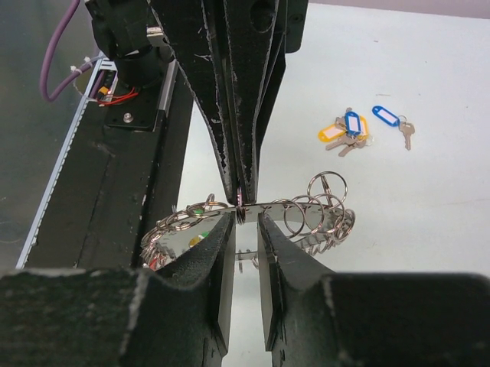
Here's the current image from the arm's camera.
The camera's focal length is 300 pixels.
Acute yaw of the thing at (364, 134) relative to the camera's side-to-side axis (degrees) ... 73
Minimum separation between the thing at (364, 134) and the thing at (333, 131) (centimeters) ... 2.0
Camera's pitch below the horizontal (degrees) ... 62
